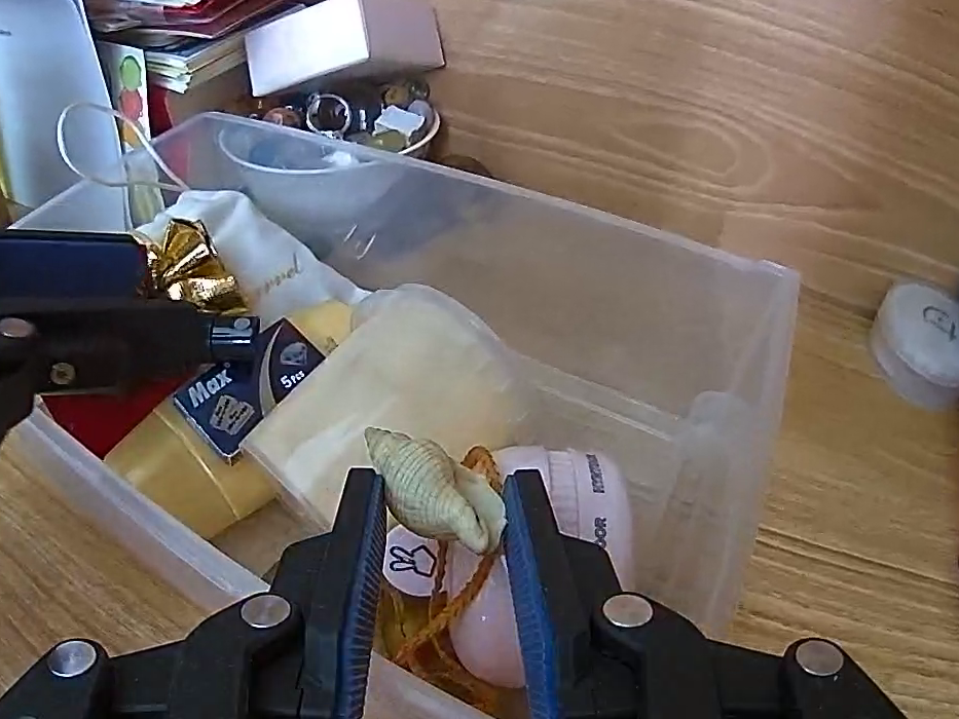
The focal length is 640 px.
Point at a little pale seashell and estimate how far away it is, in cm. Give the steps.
Position in the image: (427, 494)
Opposite edges: (401, 524), (452, 459)
Size in pixels = √((452 - 401)² + (524 - 459)²) = 83 px
True size ≈ 1.6 cm
Distance = focal length · true size / size in pixels = 640 · 1.6 / 83 = 12.3 cm
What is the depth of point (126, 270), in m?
0.158
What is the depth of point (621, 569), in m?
0.122
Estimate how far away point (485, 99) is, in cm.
31.7
